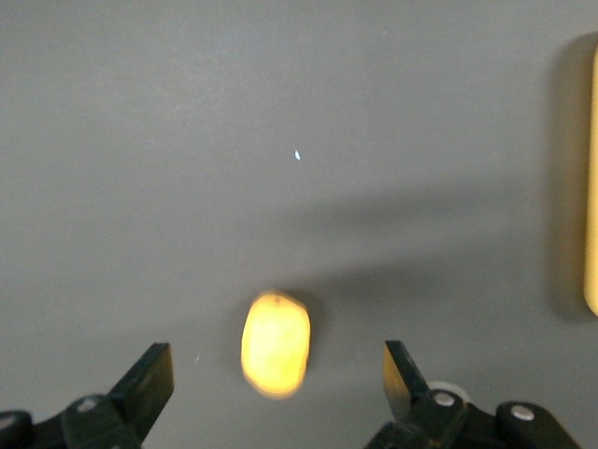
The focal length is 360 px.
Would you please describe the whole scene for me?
The photo looks onto a plain grey surface with a small, bright yellow, rounded object resting near the lower middle. Part of another yellow object shows at the right edge, and two black gripper fingers reach in from the bottom. Soft shadows fall around the yellow objects.
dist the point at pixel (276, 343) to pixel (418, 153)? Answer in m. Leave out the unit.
0.203
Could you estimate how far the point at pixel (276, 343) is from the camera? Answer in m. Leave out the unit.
0.296
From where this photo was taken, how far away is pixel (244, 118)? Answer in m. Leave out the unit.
0.310
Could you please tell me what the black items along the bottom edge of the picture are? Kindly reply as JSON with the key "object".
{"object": "gripper fingers"}
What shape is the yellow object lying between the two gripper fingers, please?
A rounded, elongated oval.
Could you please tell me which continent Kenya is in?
Kenya is in Africa.
